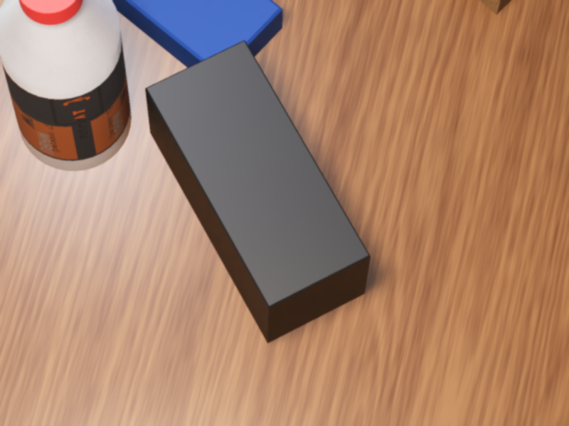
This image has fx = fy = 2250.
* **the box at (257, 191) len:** 5.6 inches
